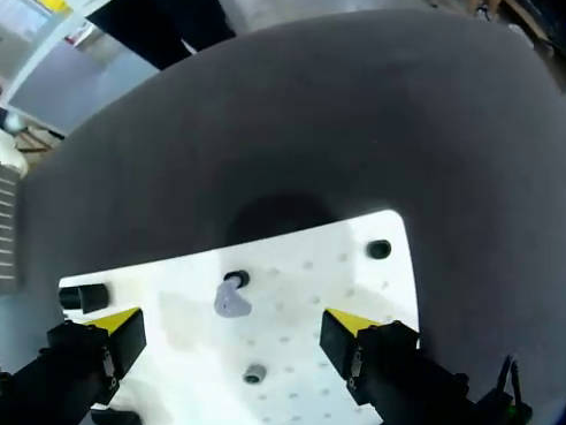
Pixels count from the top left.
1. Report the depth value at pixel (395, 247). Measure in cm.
Somewhere near 12.7 cm.
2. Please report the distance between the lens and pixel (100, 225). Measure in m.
Around 0.171 m.
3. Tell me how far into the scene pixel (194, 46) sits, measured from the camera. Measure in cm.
57.4 cm.
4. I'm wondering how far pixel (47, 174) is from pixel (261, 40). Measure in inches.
About 12.3 in apart.
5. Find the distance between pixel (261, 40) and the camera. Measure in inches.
Looks like 7.1 in.
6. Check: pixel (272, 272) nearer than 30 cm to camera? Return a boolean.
true
